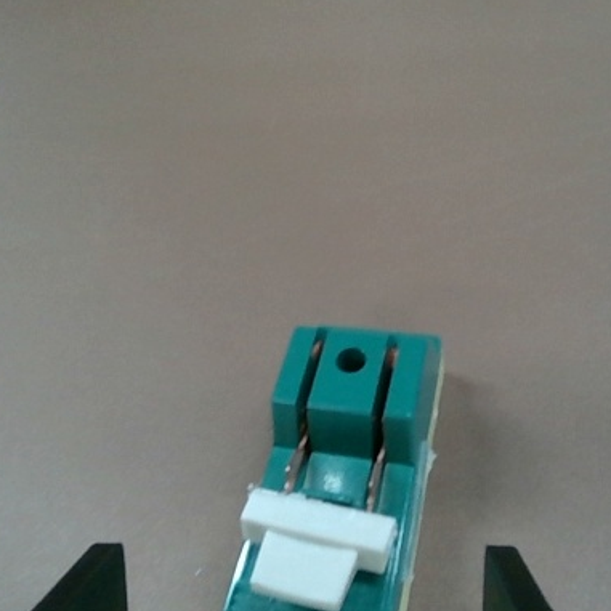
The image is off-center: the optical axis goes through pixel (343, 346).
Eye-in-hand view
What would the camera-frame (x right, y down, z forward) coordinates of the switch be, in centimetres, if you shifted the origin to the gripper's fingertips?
(0.1, -0.3, -1.9)
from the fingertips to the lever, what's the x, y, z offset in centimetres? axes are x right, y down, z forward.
(0.3, -1.4, -1.1)
